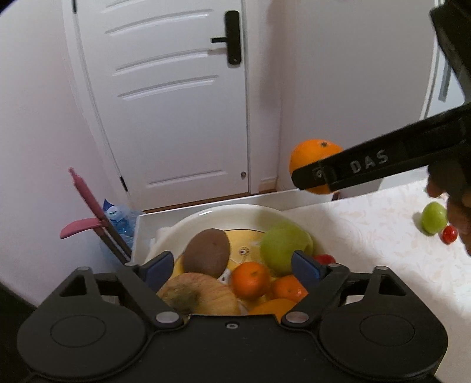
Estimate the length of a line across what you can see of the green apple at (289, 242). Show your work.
Physical size ≈ 5.2 cm
Edges: (265, 264), (303, 230)
Size in pixels = √((303 - 265)² + (264 - 230)²) = 51 px
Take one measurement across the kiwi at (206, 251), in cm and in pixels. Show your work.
Physical size ≈ 4.5 cm
Edges: (186, 247), (229, 256)
Size in pixels = √((229 - 186)² + (256 - 247)²) = 44 px
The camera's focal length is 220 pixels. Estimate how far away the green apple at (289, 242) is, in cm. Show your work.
Distance = focal length · physical size / size in pixels = 220 · 5.2 / 51 = 22.4 cm
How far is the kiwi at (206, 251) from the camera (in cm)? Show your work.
Distance = focal length · physical size / size in pixels = 220 · 4.5 / 44 = 22.5 cm
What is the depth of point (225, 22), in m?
0.721
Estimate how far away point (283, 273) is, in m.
0.204
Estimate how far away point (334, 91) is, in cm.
61.1
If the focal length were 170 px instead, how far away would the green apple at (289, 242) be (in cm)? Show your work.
Distance = focal length · physical size / size in pixels = 170 · 5.2 / 51 = 17.3 cm
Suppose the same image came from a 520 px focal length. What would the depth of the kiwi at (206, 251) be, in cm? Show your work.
Distance = focal length · physical size / size in pixels = 520 · 4.5 / 44 = 53.2 cm
